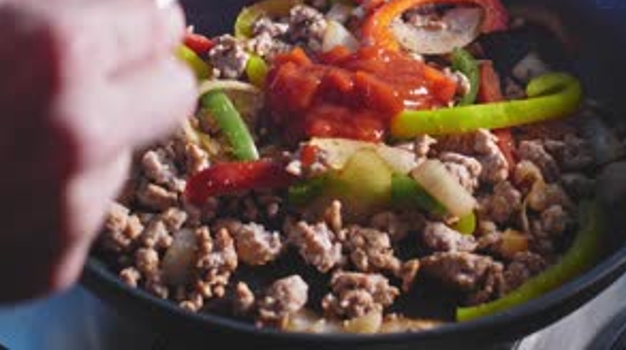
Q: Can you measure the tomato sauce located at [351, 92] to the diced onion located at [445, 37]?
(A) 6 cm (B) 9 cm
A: (A)
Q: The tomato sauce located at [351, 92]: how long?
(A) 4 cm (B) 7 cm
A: (B)
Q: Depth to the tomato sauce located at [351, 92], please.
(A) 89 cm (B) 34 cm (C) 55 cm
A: (C)
